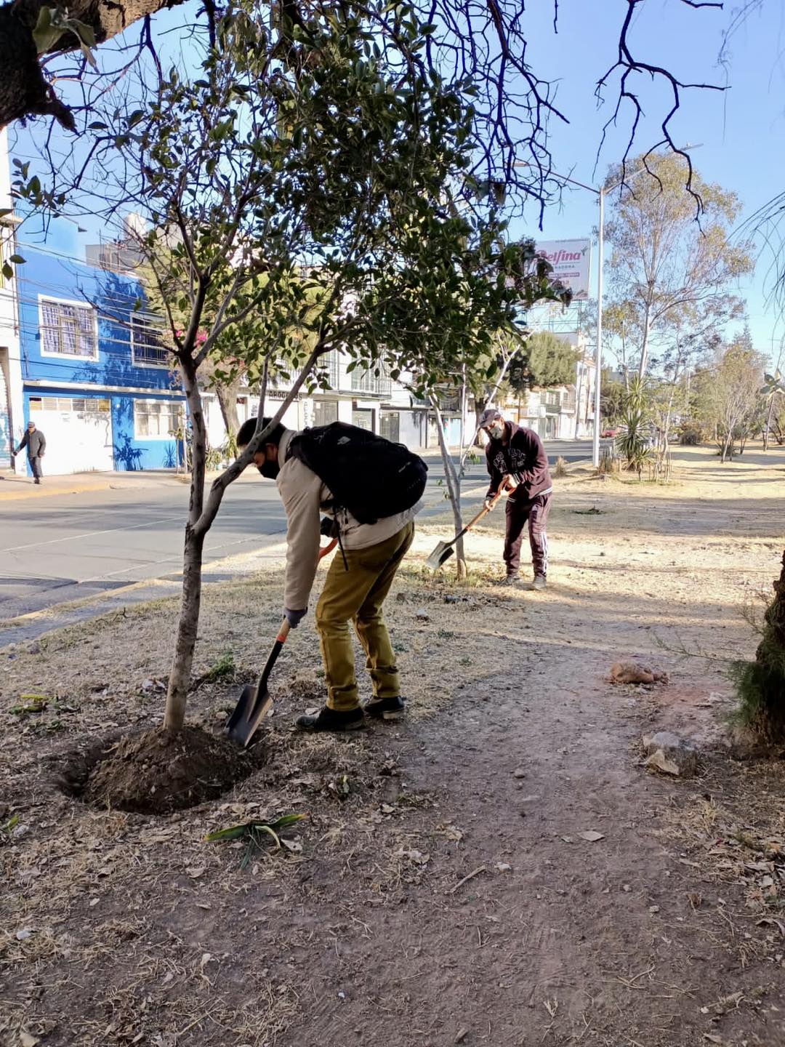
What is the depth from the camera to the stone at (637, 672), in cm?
456.2
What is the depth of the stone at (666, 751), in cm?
328.3
